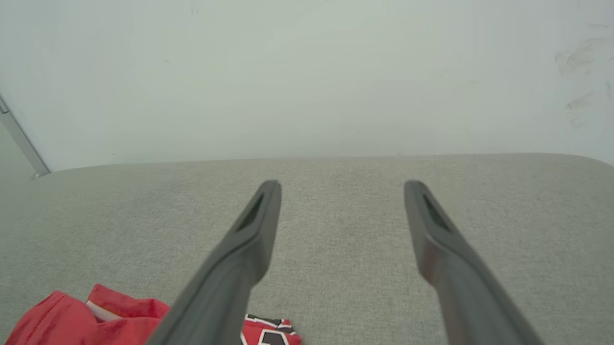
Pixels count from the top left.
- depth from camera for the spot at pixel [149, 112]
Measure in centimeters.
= 80.6
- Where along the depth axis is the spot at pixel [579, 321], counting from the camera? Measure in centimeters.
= 23.0
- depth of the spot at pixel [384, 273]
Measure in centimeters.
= 30.1
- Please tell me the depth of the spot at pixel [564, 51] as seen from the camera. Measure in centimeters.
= 51.3
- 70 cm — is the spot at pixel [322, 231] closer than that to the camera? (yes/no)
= Yes.
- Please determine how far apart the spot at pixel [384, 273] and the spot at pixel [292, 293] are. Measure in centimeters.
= 9.2
